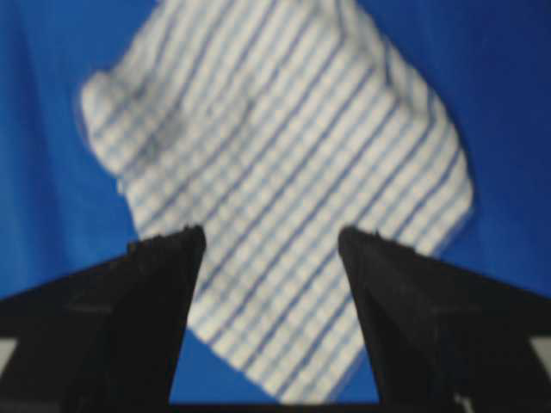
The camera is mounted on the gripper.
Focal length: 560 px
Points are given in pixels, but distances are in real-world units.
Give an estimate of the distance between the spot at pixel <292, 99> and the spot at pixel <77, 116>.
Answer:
14 cm
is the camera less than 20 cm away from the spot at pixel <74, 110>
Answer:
no
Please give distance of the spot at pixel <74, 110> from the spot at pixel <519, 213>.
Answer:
31 cm
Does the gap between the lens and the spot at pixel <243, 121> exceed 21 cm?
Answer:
yes
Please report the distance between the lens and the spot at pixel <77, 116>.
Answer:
37 cm
